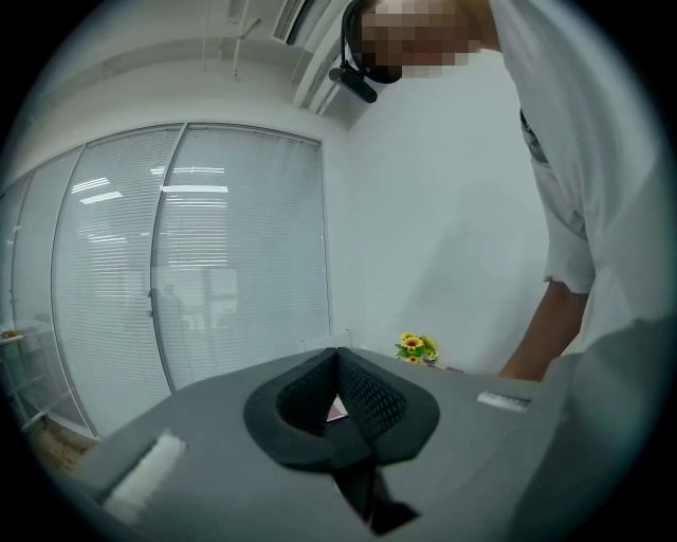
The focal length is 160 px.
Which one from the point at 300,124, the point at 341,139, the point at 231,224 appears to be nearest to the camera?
the point at 231,224

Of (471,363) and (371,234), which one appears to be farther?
(371,234)

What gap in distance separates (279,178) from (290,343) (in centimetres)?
113.9

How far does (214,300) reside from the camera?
76.4 cm

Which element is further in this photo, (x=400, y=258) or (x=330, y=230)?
(x=330, y=230)

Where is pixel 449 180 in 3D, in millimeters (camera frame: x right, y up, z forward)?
(553, 454, 650)

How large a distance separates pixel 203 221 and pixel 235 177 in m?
0.36

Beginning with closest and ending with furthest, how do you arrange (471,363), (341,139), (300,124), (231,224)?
(471,363) → (231,224) → (300,124) → (341,139)

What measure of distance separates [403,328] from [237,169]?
149.7cm

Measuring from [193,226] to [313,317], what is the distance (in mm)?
954

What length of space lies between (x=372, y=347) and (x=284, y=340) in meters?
0.66

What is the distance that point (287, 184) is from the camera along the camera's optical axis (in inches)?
40.71

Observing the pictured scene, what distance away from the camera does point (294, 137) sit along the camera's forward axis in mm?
1071

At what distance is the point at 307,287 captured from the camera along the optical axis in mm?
1056

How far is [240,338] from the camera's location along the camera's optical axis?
32.07 inches

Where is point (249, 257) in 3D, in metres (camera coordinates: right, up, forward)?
(-0.544, 0.075, 0.886)

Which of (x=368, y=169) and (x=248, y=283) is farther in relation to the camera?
(x=368, y=169)

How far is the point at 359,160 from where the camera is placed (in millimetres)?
1245

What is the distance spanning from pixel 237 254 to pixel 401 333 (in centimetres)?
111.1

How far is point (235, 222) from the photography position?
0.85 metres

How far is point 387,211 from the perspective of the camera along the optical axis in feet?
3.32

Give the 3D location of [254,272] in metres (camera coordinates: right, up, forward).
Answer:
(-0.513, -0.014, 0.896)

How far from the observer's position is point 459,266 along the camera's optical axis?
64.2 cm
